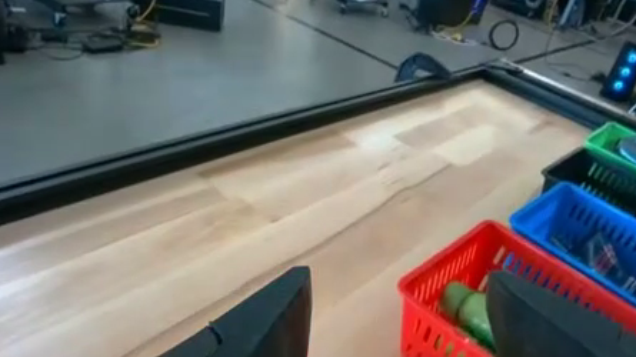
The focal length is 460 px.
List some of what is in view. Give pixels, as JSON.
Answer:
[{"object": "red basket", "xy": [458, 320]}]

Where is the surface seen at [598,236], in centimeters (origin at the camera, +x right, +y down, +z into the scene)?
(24.4, 5.0, 37.9)

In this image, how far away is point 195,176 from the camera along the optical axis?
39.7 centimetres

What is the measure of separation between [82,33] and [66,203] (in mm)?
2344

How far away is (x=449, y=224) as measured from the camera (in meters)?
0.38

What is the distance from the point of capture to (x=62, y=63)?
7.010 feet

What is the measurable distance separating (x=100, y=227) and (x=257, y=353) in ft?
1.01

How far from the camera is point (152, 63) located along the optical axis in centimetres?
226.3

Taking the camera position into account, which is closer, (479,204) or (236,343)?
(236,343)

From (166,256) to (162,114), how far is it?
5.510 feet

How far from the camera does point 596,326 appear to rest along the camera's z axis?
7.1 cm

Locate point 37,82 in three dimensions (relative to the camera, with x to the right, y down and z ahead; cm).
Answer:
(-112.1, -38.5, 198.0)

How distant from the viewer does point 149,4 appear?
2753mm

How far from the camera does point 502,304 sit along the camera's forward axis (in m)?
0.09

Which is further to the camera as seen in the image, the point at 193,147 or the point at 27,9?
the point at 27,9

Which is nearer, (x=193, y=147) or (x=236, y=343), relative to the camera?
(x=236, y=343)

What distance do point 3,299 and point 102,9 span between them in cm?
280.5

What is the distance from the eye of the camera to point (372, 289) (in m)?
0.31
